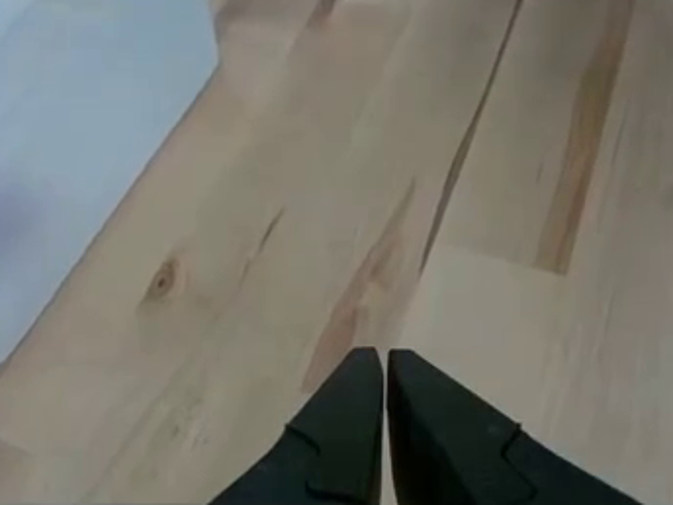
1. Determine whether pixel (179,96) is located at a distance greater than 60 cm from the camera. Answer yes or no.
no
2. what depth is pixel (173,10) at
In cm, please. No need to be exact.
23 cm
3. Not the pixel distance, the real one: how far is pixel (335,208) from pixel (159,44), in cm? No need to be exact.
9 cm
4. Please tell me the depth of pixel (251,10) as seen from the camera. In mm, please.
290 mm
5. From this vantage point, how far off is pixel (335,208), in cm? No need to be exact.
23 cm
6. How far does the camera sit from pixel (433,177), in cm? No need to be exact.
23 cm
